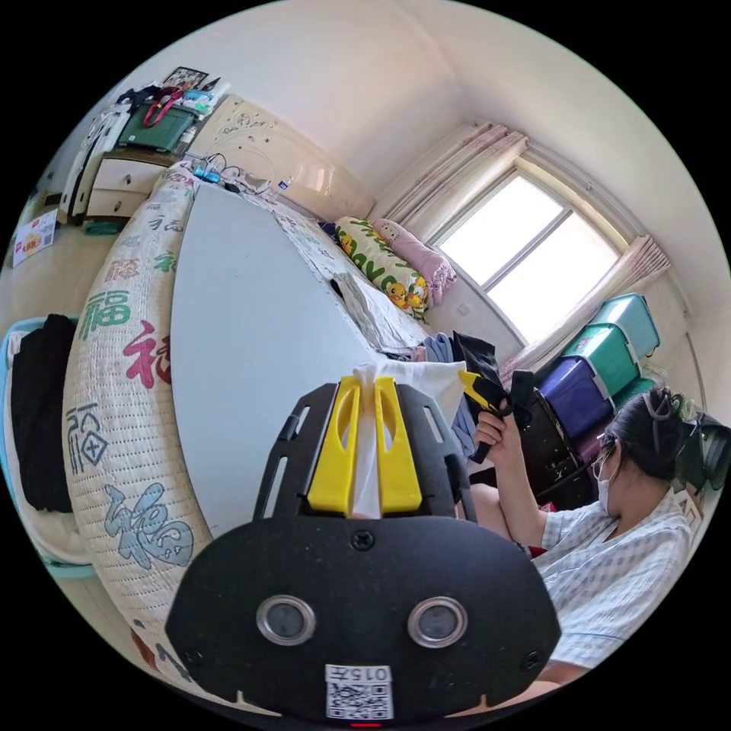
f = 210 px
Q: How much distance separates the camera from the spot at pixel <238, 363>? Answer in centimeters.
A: 26.1 cm
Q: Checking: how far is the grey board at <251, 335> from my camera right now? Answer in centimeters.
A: 31.1 cm
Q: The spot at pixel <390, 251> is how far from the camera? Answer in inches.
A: 57.3 in
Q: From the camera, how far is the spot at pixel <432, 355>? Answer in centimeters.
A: 57.4 cm
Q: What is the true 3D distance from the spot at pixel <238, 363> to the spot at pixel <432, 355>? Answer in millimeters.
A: 474 mm
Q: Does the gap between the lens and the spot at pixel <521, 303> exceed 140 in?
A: no
